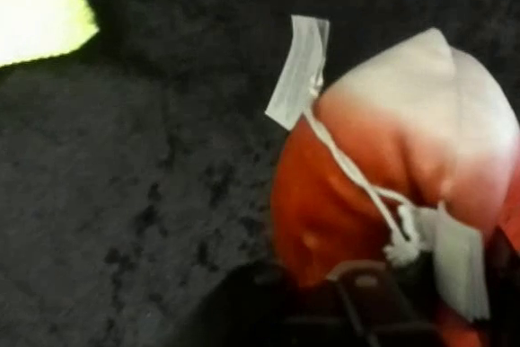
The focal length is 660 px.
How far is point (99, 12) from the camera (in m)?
0.229
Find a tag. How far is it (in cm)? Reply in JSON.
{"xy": [461, 284], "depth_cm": 13.8}
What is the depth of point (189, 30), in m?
0.234
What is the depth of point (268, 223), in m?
0.263
